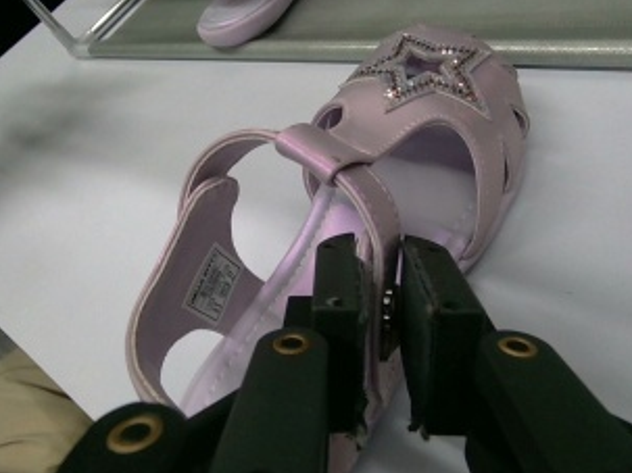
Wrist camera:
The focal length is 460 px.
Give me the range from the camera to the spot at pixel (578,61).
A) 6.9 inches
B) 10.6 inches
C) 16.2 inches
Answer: A
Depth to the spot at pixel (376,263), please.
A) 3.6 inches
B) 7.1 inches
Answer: A
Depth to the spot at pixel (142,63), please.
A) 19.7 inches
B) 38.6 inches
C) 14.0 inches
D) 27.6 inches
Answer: C
